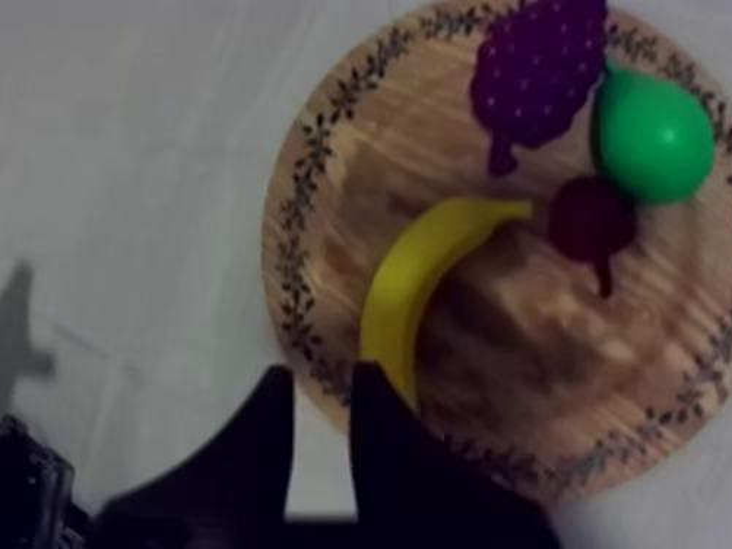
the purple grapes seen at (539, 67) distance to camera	11 inches
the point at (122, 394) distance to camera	16 inches
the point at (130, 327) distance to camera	16 inches
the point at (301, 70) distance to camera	14 inches
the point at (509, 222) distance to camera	13 inches
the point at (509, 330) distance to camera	12 inches
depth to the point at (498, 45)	11 inches
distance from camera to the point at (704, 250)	11 inches
